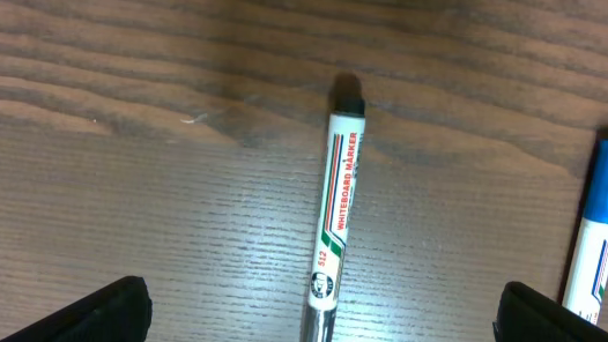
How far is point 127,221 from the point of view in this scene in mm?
194

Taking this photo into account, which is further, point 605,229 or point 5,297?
point 5,297

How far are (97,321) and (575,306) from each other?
0.206 meters

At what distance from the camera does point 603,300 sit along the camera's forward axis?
191mm

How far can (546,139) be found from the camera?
0.580ft

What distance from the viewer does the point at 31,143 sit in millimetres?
189

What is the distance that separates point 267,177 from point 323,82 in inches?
2.09

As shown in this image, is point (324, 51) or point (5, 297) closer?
point (324, 51)

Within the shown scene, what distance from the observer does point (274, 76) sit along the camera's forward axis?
17.7 cm

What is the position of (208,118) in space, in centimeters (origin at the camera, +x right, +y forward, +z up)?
(-4.5, 18.2, 2.5)

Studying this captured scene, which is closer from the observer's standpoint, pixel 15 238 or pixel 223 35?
pixel 223 35

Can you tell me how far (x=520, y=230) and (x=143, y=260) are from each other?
194mm

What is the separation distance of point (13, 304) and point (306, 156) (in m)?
0.176

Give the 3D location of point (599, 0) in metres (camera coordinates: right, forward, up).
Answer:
(0.136, 0.164, 0.079)

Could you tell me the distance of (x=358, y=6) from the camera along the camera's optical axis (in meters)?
0.170

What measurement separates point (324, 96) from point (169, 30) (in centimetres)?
7.8

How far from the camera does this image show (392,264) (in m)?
0.192

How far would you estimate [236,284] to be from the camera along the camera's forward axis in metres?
0.198

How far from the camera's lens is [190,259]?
19.6cm

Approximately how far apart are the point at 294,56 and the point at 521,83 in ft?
0.357

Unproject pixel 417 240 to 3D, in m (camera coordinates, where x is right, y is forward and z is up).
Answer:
(0.058, 0.189, -0.036)
